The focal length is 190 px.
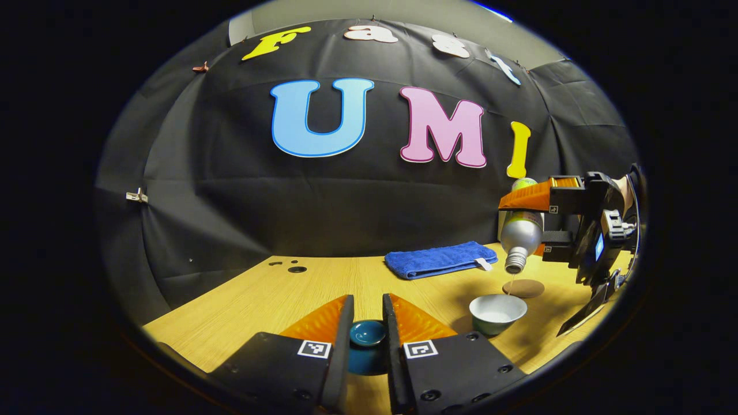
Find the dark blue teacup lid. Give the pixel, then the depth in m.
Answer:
(367, 334), 0.095 m

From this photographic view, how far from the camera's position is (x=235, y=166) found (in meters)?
0.456

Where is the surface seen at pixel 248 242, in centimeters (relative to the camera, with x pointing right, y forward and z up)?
(-40.9, 53.3, -12.2)

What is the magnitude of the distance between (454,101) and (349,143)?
1.458 feet

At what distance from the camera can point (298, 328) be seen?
80 millimetres

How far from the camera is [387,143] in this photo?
1.736 ft

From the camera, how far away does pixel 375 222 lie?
0.601 metres

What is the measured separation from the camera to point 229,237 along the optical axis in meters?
0.495

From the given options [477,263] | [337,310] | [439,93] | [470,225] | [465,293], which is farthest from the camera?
[470,225]

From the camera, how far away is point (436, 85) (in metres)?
0.492

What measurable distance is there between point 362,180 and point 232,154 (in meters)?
0.437

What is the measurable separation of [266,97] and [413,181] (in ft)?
1.907

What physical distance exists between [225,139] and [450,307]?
779 mm

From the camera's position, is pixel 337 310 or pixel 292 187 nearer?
pixel 337 310

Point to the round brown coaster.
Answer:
(524, 288)

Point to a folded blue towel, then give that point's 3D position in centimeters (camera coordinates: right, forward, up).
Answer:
(440, 259), at (21.5, 49.5, -15.8)

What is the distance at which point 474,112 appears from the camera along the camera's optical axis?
0.530 meters

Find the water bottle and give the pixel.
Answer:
[520,230]

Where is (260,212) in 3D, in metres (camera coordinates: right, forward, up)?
(-0.339, 0.521, -0.002)

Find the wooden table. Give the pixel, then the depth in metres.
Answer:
(271,293), 0.314 metres

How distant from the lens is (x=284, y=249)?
1.900ft

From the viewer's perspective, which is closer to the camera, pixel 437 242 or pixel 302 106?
pixel 302 106
